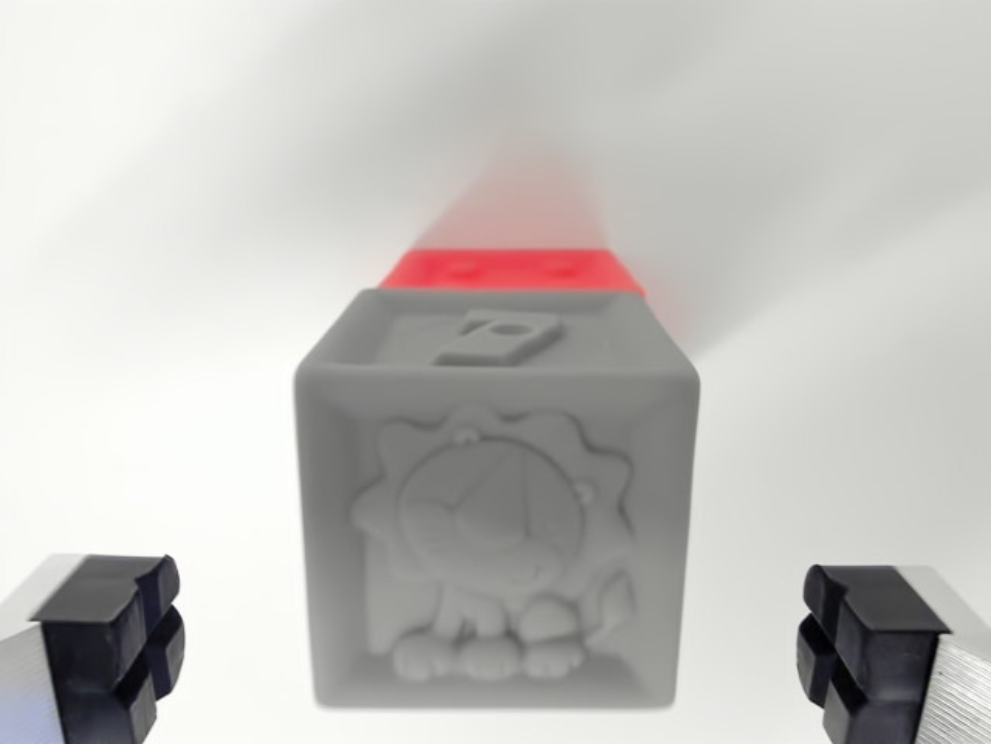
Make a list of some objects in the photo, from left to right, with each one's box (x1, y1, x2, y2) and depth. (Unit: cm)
1. gray toy block: [296, 288, 698, 707], 11.2 cm
2. red toy block: [381, 248, 644, 294], 19.2 cm

